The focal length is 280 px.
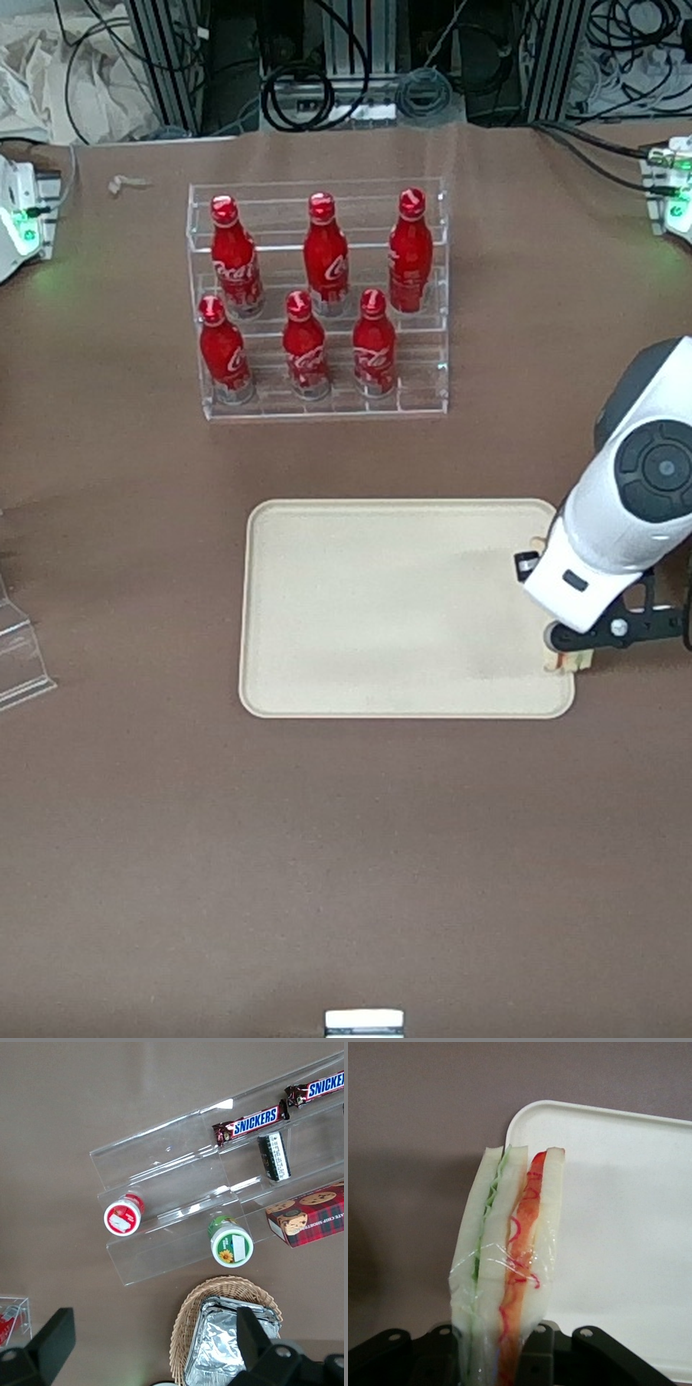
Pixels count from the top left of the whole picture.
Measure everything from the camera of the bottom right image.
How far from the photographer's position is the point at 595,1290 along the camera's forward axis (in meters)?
0.283

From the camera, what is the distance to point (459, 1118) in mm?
252

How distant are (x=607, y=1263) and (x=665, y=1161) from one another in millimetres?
112

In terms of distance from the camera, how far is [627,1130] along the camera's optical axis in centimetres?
24.3

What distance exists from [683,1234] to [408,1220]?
271mm

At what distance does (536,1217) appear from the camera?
5.73 inches

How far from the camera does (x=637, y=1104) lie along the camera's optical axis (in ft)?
0.784

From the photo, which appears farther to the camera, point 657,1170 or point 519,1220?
point 657,1170

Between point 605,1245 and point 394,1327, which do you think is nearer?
point 605,1245

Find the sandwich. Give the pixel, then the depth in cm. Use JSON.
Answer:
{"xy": [511, 1258], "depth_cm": 13.2}

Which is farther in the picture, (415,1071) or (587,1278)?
(587,1278)

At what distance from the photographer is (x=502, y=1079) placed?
0.242 metres

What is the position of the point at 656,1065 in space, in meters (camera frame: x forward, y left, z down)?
(0.231, -0.116, -0.126)

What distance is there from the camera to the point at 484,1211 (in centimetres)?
15.2

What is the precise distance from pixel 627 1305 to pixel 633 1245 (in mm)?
68

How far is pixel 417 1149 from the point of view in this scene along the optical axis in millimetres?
261

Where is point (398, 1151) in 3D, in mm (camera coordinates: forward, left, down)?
(263, 112, -58)

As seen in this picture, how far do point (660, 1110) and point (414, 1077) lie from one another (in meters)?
0.217
